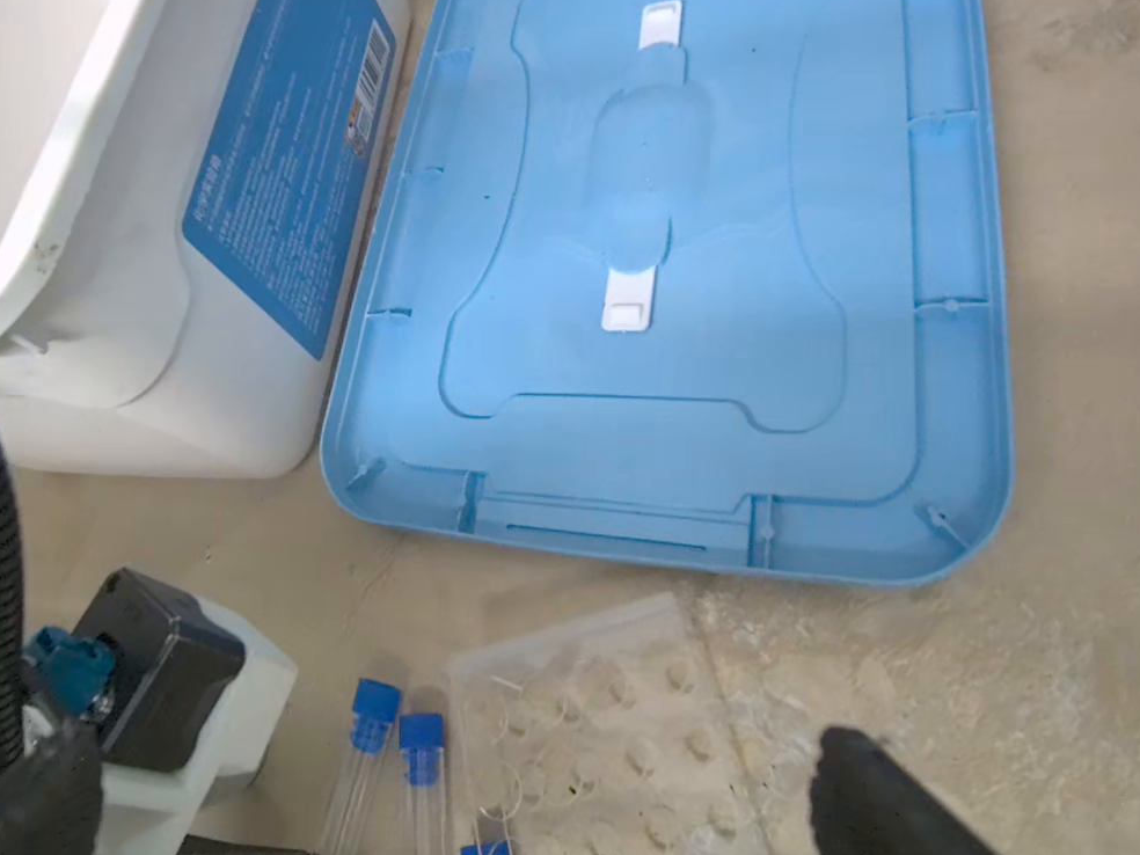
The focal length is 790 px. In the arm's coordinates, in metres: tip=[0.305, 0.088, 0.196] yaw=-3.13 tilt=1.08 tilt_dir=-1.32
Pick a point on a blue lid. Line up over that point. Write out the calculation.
Blue lid: pixel (673, 356)
Going straight down, the gripper lands at: (691, 833)
Offset right in the picture ≈ 0.019 m (measured parallel to the ground, though from here the point appears left of the landing spot)
Offset up in the picture ≈ 0.146 m
Picture right, in the arm's axes = (cos(yaw), sin(yaw)) = (cos(-3.13), sin(-3.13)) = (-1.000, -0.012)
Picture up, in the arm's axes = (-sin(yaw), cos(yaw)) = (0.012, -1.000)
Move = offset right · picture right + offset up · picture up = 0.019 · (-1.000, -0.012) + 0.146 · (0.012, -1.000) = (-0.017, -0.146) m
New position = tip + move = (0.305, 0.088) + (-0.017, -0.146) = (0.288, -0.058) m
Length of the move = √((-0.017)² + (-0.146)²) = 0.147 m
Lined up already (within 0.02 m)? 0.147 ≥ 0.02, so no
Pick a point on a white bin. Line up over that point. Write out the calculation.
White bin: pixel (64, 148)
Going straight down, the gripper lands at: (691, 833)
Offset right in the picture ≈ -0.114 m
Offset up in the picture ≈ 0.147 m
Picture right, in the arm's axes = (cos(yaw), sin(yaw)) = (cos(-3.13), sin(-3.13)) = (-1.000, -0.012)
Picture up, in the arm's axes = (-sin(yaw), cos(yaw)) = (0.012, -1.000)
Move = offset right · picture right + offset up · picture up = -0.114 · (-1.000, -0.012) + 0.147 · (0.012, -1.000) = (0.116, -0.146) m
New position = tip + move = (0.305, 0.088) + (0.116, -0.146) = (0.421, -0.058) m
Length of the move = √(0.116² + (-0.146)²) = 0.186 m
Lined up already (within 0.02 m)? 0.186 ≥ 0.02, so no
